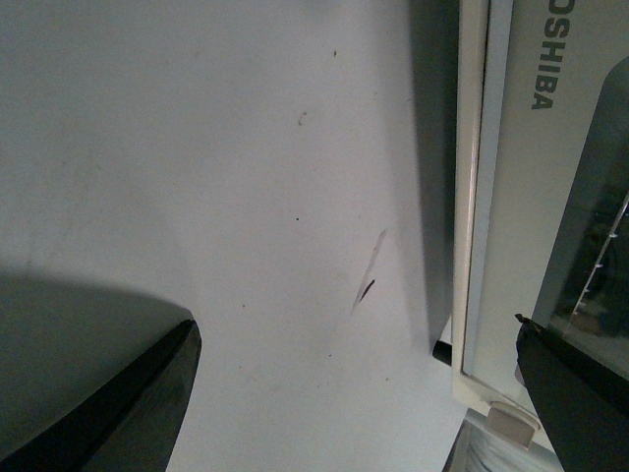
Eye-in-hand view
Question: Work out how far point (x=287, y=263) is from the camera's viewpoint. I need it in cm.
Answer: 12.4 centimeters.

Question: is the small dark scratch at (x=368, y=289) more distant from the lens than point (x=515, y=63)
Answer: Yes.

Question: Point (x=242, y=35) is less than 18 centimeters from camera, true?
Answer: Yes.

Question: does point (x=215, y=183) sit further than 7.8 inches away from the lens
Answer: No.

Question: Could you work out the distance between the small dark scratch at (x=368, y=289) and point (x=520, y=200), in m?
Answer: 0.076 meters.

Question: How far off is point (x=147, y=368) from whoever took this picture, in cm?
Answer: 7.7 centimeters.

